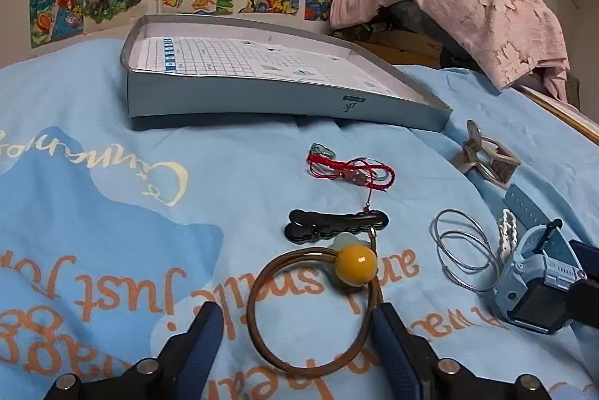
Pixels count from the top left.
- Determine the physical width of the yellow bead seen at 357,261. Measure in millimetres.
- about 17 millimetres
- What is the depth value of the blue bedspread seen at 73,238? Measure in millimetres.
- about 104 millimetres
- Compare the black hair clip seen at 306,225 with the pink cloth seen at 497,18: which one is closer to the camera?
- the black hair clip
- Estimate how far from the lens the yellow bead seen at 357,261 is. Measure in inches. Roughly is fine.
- about 5 inches
